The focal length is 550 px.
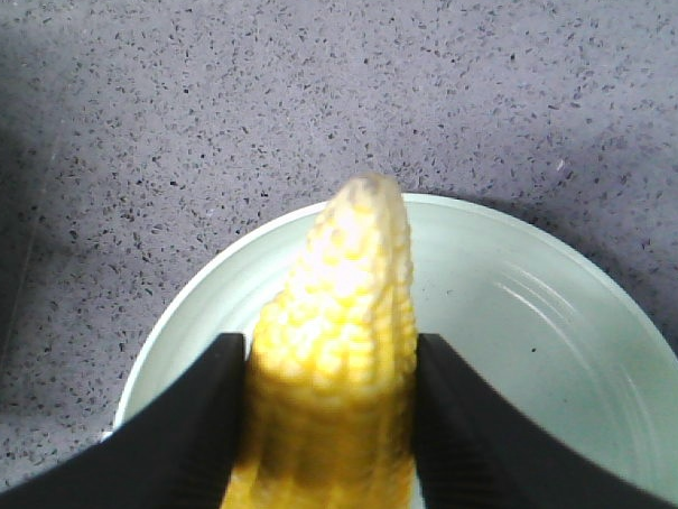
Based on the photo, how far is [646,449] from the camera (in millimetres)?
184

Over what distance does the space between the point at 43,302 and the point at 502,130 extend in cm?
20.5

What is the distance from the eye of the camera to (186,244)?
23.1 cm

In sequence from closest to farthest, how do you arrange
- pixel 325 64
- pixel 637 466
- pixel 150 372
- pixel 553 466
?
pixel 553 466, pixel 637 466, pixel 150 372, pixel 325 64

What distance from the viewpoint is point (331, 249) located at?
0.103 metres

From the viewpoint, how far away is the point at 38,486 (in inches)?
2.49

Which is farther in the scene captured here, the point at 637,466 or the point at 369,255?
the point at 637,466

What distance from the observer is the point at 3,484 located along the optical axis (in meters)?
0.232

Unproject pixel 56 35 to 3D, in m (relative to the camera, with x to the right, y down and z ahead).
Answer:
(-0.133, -0.103, 0.257)

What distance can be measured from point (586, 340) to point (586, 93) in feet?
0.314

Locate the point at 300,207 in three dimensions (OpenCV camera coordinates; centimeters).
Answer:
(-1.6, -1.9, 22.8)

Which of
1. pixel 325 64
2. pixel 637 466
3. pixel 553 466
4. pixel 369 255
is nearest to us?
pixel 553 466

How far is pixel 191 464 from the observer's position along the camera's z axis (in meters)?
0.075

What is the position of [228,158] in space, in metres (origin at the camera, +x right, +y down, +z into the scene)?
(-0.048, -0.041, 0.236)

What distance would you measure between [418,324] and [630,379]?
0.071 meters

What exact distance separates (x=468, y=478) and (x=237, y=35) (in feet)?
0.720

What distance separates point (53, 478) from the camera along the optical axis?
0.065 m

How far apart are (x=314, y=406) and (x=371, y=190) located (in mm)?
41

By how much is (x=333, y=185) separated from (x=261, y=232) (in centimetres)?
4.1

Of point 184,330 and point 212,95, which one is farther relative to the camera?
point 212,95

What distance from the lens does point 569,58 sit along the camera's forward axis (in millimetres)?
219

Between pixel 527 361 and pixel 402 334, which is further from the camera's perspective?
pixel 527 361

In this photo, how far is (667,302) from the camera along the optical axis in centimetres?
20.4
